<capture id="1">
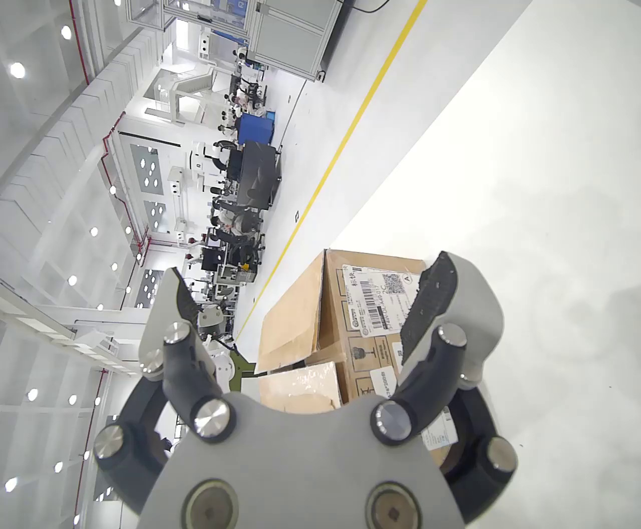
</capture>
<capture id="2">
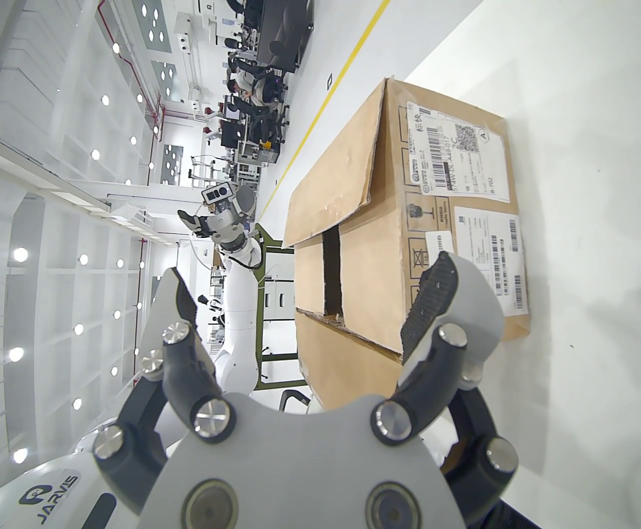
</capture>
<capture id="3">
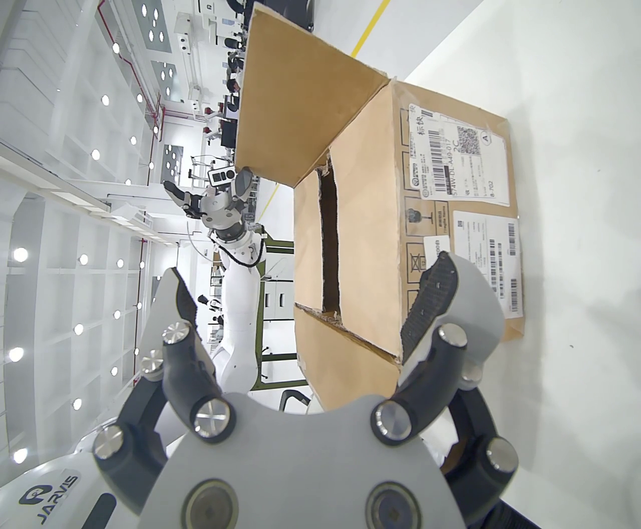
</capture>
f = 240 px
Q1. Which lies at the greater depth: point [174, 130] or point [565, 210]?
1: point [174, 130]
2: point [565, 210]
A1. 1

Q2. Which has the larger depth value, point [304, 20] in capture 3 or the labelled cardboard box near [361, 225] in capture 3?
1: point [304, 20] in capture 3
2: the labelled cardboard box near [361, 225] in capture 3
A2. 1

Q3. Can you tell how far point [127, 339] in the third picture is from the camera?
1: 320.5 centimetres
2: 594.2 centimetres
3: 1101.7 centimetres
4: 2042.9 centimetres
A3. 2

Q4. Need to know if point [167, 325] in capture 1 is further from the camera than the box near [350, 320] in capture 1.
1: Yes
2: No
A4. 2

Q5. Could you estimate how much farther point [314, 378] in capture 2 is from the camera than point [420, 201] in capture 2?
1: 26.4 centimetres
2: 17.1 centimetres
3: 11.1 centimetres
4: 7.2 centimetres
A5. 2

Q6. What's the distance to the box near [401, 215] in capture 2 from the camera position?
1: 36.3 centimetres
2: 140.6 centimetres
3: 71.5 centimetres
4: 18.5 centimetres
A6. 4

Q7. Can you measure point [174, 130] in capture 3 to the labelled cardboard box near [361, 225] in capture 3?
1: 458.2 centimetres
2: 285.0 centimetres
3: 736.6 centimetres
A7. 3

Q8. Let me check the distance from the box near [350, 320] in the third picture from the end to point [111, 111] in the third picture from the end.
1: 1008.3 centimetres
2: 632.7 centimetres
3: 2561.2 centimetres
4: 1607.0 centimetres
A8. 2

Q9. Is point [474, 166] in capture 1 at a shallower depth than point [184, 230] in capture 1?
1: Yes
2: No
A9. 1

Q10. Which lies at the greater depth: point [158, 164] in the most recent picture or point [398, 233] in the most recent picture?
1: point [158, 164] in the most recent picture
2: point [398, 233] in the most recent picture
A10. 1

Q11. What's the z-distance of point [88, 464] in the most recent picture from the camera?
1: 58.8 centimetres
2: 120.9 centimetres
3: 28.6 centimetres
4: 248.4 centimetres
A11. 3

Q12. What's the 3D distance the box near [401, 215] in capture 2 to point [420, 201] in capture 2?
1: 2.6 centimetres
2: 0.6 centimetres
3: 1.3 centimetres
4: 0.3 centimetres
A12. 1

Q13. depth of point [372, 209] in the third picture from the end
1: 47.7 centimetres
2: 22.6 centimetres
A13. 1

